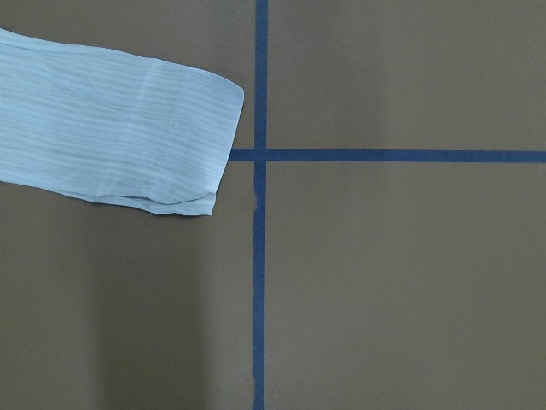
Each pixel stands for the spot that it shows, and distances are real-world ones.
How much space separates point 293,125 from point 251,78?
51mm

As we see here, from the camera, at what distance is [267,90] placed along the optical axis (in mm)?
321

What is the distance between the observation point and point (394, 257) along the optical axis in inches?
12.91

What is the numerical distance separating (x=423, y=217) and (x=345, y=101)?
0.116 meters

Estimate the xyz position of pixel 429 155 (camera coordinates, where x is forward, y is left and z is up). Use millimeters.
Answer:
(328, -129, 40)

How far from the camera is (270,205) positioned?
323 mm

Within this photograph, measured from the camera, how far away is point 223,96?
0.317m

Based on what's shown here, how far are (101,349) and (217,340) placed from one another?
93 mm

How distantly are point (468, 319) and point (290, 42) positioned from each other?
10.77 inches

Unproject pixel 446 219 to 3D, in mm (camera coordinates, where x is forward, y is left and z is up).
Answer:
(329, -144, -14)

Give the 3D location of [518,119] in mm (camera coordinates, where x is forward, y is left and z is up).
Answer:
(331, -205, 71)

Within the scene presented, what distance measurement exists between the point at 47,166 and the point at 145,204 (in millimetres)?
83

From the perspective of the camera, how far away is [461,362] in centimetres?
33.2

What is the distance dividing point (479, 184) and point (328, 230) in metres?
0.133

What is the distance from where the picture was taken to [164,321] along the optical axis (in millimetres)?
319

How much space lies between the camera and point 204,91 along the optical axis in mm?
317

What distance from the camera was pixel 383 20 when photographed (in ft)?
1.065

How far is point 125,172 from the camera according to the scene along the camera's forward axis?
1.028 ft
